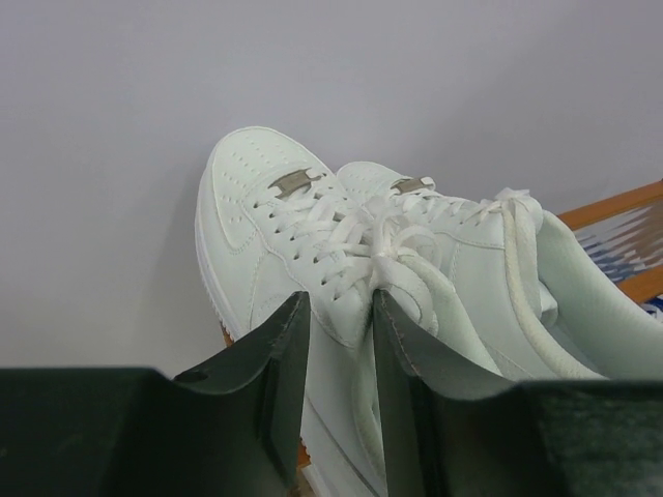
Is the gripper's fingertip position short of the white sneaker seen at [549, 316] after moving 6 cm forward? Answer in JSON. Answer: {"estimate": false}
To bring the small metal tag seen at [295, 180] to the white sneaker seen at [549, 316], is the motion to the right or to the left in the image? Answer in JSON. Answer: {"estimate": "right"}
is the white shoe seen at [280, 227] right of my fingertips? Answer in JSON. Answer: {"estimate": false}
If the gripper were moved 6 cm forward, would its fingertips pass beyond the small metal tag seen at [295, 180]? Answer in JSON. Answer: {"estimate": false}
